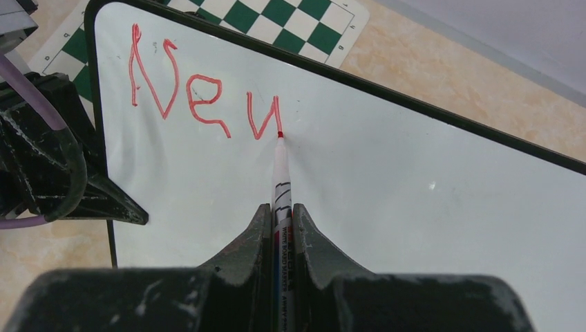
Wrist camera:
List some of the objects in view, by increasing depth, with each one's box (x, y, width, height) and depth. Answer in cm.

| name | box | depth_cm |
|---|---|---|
| whiteboard | [86, 1, 500, 330] | 18.2 |
| green white checkered board | [28, 0, 341, 120] | 40.6 |

